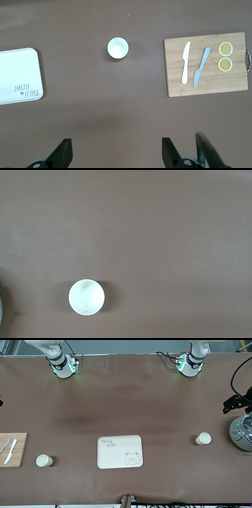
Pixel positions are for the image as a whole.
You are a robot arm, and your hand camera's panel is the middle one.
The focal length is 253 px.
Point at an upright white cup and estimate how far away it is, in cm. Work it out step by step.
Position in the image: (86, 297)
Opposite edges: (68, 297), (105, 297)
Size in pixels = 105 - 68 = 37 px
Physical size: about 7.7 cm
Distance = focal length * physical size / size in pixels = 253 * 7.7 / 37 = 52.7 cm
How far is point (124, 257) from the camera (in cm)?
61.7
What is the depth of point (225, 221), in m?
0.612
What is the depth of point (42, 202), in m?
0.602
